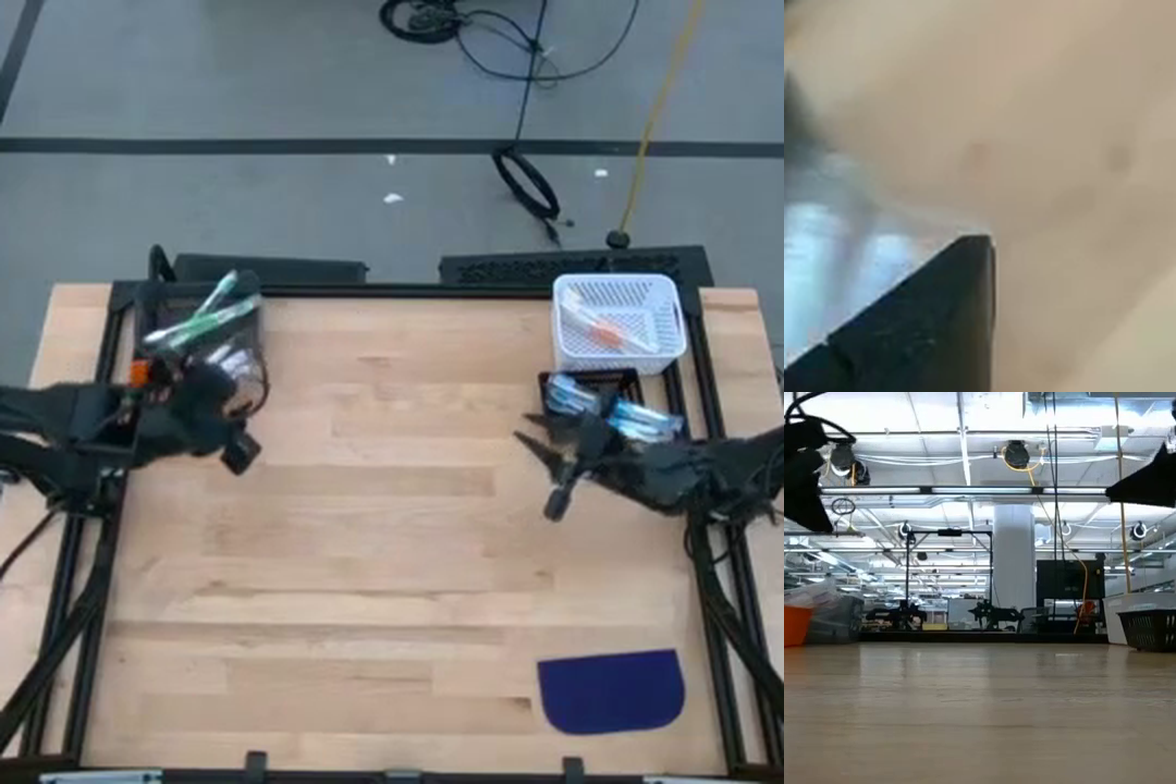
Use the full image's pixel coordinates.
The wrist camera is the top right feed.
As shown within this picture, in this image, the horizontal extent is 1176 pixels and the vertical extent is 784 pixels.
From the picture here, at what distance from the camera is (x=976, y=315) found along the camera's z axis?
3.55 inches

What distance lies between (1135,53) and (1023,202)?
0.237 ft

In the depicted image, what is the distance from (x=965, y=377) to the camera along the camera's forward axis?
0.291 ft

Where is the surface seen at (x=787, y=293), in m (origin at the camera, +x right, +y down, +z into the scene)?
(-0.048, 0.024, 0.222)

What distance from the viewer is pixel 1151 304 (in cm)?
27.3

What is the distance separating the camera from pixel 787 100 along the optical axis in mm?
279

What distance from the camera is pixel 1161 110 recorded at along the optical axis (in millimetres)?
301

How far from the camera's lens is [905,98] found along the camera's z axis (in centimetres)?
33.6

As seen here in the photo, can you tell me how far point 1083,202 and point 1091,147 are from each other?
0.022 metres

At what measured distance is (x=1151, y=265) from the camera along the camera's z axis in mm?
278

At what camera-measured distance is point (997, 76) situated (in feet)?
1.076

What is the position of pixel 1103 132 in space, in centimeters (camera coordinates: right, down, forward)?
(4.5, -2.3, 30.4)

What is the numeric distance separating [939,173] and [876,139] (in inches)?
1.25

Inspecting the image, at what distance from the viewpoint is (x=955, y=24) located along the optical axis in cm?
34.5

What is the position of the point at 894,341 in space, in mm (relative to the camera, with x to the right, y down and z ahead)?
(-7, 13, 78)

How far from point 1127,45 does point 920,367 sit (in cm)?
26.2

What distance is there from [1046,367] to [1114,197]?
6.2 cm

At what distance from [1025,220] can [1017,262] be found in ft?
0.051
